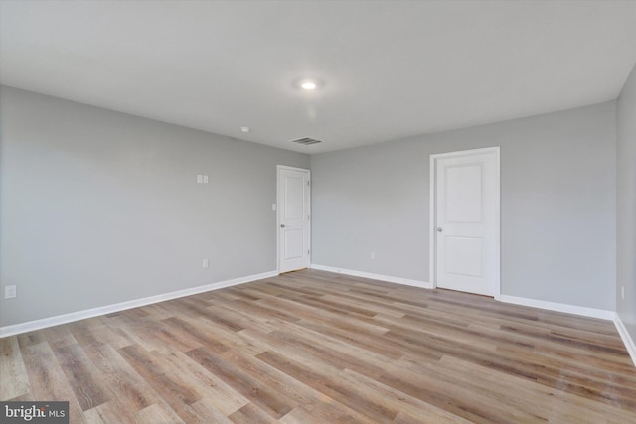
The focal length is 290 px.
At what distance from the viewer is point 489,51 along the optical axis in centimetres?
212

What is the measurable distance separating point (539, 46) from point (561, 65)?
0.47 metres

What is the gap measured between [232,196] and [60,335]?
2636 mm

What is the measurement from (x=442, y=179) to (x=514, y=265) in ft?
4.94

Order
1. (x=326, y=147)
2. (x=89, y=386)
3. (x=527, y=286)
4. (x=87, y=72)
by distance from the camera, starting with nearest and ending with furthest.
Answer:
(x=89, y=386) → (x=87, y=72) → (x=527, y=286) → (x=326, y=147)

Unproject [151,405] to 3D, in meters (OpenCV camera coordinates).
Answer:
(-1.04, 1.21, 1.81)

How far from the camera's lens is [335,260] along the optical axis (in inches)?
225

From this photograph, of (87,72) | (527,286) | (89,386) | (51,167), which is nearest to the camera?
(89,386)

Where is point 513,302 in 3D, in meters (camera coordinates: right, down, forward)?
(2.51, 1.16, 3.74)

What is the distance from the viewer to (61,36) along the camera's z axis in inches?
77.6

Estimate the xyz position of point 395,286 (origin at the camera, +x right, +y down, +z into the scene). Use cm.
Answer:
(122, 118, 462)

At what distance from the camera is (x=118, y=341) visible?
269 cm

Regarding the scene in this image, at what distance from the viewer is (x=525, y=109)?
11.1 ft

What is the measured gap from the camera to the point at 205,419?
1.69 m

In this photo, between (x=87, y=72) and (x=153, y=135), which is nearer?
(x=87, y=72)

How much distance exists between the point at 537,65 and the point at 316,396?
2983mm

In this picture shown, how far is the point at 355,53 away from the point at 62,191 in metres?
3.30

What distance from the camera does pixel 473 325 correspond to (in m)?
3.07

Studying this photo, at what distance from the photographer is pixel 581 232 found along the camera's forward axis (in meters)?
3.30

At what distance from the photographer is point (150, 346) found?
8.52ft

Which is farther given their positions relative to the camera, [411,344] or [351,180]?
[351,180]

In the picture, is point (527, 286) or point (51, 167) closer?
point (51, 167)

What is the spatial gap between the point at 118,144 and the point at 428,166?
4230 mm
